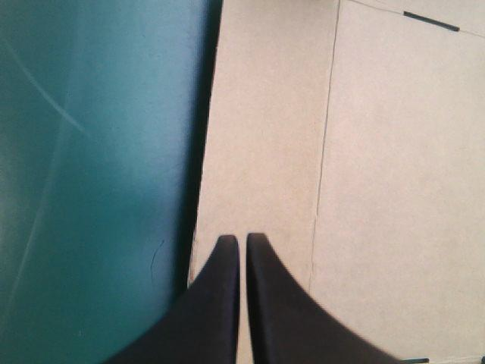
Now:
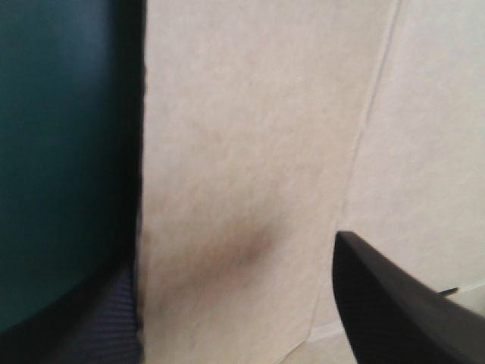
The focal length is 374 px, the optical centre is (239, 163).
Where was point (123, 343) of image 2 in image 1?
on the gripper
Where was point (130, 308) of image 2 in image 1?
on the gripper
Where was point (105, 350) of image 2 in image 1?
on the gripper
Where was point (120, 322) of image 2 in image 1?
on the gripper
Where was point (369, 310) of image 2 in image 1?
on the gripper
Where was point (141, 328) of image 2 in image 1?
on the gripper
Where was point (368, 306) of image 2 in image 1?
on the gripper
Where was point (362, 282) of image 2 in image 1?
on the gripper
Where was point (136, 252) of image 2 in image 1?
on the gripper
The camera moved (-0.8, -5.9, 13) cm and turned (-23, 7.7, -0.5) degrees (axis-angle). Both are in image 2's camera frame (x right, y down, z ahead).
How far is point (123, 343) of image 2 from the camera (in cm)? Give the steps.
In image 1: it moves with the camera, so can't triangulate
Depth ≈ 9.2 cm
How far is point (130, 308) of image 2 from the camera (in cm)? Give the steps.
In image 1: it moves with the camera, so can't triangulate
Depth ≈ 9.7 cm
